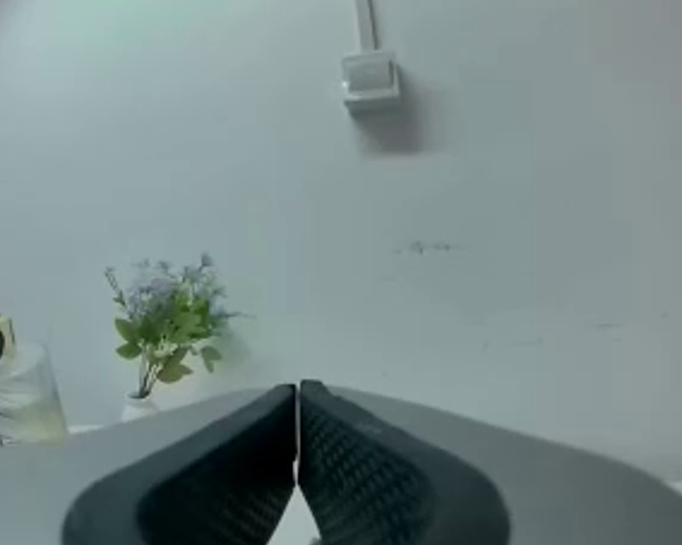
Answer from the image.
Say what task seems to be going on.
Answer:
No clear task is visible, as the gripper is closed and facing a wall without holding anything obvious.
Depth estimate for the surface at column 337, row 265, please.
Answer:
54.7 centimeters.
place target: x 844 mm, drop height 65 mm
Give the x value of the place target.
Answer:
844 mm
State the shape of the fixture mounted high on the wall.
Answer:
It is roughly square and boxy.
In this picture, how far from the camera is the container seen at column 8, row 397?
Answer:
14.4 centimeters.
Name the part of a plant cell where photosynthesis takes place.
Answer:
The chloroplast
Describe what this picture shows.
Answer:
A dark two-fingered gripper points toward a pale, scuffed wall with a switch-like box mounted on it, while a vase of purple flowers and a partly visible translucent container stand at the left.
